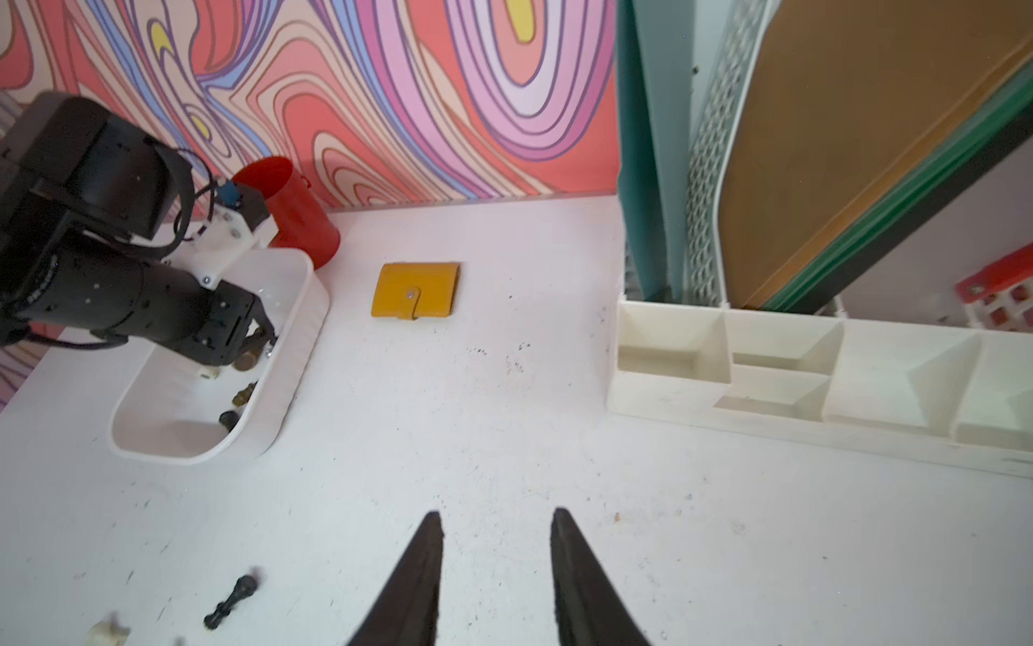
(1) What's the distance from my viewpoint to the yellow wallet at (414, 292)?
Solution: around 17.9 inches
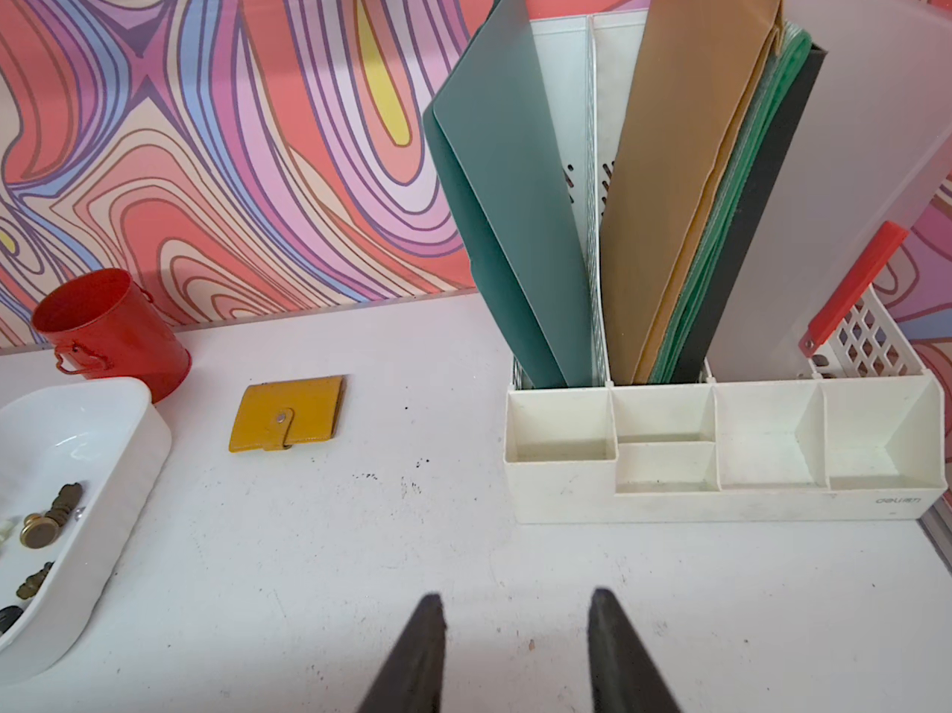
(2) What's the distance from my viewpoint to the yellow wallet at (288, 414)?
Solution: around 20.3 inches
